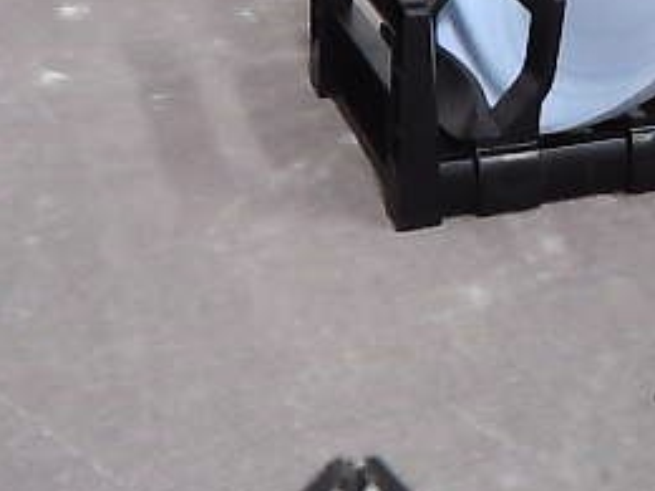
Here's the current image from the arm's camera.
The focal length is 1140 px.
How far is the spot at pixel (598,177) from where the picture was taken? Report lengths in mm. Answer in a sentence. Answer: I'd estimate 398mm.
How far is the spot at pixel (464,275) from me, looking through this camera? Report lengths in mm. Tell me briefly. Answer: Maybe 359mm.
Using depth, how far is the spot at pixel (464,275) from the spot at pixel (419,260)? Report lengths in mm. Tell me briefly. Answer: roughly 17mm
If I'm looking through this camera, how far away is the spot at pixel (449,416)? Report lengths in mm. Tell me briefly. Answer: Roughly 304mm.
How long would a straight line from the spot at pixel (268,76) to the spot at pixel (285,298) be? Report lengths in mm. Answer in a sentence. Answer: I'd say 157mm.
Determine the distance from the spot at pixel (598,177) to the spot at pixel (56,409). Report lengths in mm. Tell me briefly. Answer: About 202mm apart.
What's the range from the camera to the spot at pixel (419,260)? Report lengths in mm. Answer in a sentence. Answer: I'd say 367mm.
